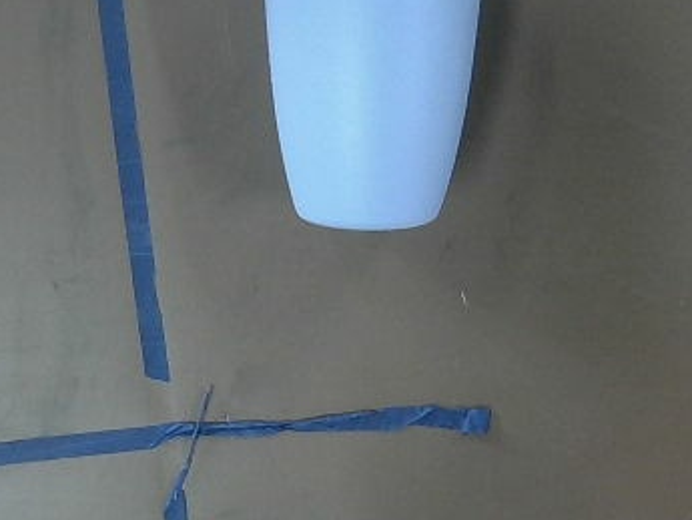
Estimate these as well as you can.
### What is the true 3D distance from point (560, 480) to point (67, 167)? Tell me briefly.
Close to 24.2 centimetres.

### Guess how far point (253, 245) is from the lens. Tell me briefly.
Looks like 37.7 centimetres.

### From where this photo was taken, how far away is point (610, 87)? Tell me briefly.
Somewhere near 38.0 centimetres.

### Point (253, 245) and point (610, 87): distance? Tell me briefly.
Looks like 15.6 centimetres.

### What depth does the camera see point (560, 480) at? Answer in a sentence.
It's about 39.8 centimetres away.

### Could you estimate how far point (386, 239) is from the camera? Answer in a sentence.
The depth is 38.1 centimetres.

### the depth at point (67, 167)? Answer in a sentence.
I'd estimate 36.7 centimetres.

